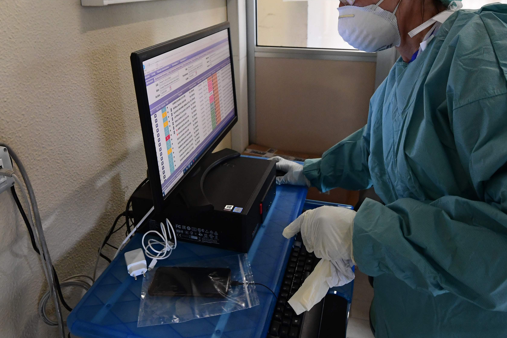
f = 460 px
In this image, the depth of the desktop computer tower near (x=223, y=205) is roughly 99.5 cm.
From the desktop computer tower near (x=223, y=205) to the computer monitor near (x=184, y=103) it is 23.3 cm.
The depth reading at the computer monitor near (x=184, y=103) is 99.3 cm.
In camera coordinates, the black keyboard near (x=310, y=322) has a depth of 94.4 cm.
